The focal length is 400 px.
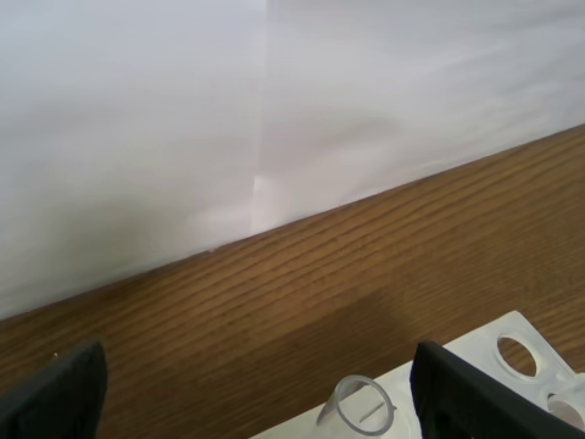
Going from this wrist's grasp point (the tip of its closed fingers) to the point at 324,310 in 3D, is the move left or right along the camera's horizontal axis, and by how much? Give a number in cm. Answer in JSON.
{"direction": "right", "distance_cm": 3.0}

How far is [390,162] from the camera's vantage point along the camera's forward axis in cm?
31.8

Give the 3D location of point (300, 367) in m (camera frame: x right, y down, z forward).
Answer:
(0.004, 0.089, 0.238)

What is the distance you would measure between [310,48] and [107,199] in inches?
5.43

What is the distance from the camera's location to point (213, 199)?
250 mm

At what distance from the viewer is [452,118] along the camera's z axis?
319mm

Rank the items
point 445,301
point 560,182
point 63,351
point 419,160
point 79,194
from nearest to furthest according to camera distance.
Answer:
point 79,194 < point 63,351 < point 445,301 < point 419,160 < point 560,182

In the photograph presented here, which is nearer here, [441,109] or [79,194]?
[79,194]

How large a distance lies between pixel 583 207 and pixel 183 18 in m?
0.352

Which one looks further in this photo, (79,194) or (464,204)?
(464,204)

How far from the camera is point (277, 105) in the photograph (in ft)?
0.741

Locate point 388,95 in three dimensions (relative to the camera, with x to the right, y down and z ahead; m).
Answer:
(0.062, -0.081, 0.266)

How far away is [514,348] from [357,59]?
0.546ft

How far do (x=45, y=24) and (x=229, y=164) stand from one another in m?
0.117

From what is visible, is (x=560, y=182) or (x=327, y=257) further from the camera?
(x=560, y=182)

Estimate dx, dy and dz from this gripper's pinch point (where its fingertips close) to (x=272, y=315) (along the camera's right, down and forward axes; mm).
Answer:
(-5, 27, 163)

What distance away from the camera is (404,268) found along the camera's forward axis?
0.294m

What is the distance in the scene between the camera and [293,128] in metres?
0.244

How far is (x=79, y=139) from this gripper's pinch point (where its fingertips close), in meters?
0.147

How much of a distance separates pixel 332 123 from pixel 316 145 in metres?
0.017

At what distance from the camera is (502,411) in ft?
0.218

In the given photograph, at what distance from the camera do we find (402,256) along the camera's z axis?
0.301m

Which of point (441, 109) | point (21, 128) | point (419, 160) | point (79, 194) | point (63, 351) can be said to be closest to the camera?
point (21, 128)

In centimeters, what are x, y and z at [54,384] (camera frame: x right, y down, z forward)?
(-4.6, 3.2, 7.2)

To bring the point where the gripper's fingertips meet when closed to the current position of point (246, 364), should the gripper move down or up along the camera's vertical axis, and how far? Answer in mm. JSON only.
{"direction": "down", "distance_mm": 51}

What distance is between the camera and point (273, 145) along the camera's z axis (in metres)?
0.245

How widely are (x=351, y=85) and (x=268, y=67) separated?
0.061 m
